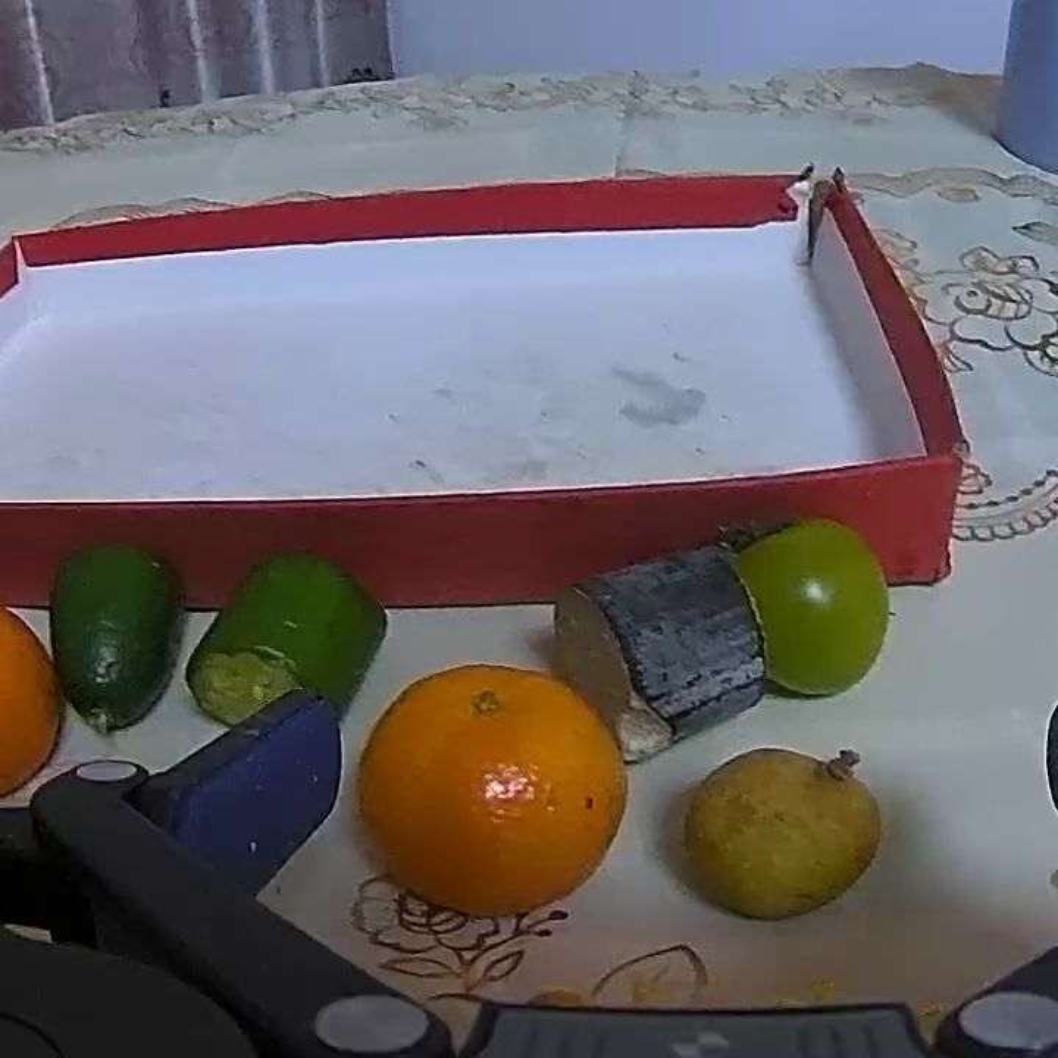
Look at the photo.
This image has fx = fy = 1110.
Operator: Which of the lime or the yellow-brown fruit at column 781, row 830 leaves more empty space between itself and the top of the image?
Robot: the yellow-brown fruit
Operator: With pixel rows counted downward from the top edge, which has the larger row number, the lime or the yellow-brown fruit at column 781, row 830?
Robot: the yellow-brown fruit
